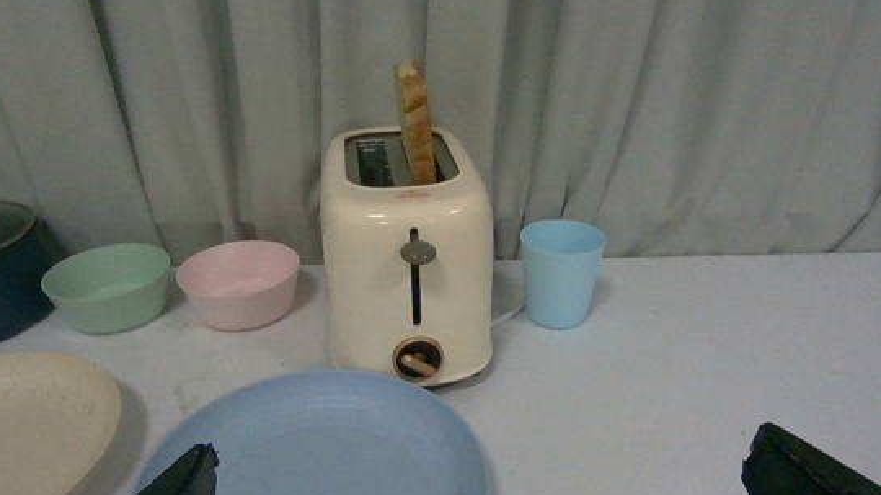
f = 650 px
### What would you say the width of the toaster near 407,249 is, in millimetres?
To fit around the toaster near 407,249, the fingers should spread 127 millimetres.

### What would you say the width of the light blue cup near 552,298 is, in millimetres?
To fit around the light blue cup near 552,298, the fingers should spread 65 millimetres.

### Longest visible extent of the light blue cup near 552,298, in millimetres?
From one end to the other, the light blue cup near 552,298 is roughly 104 millimetres.

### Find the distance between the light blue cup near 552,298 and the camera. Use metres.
The range from the camera to the light blue cup near 552,298 is 0.589 metres.

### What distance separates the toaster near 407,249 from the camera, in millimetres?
Along the camera's viewing axis, the toaster near 407,249 is 448 millimetres out.

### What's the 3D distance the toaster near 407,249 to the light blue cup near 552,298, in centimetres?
Measured point to point, the toaster near 407,249 and the light blue cup near 552,298 are 19.6 centimetres apart.

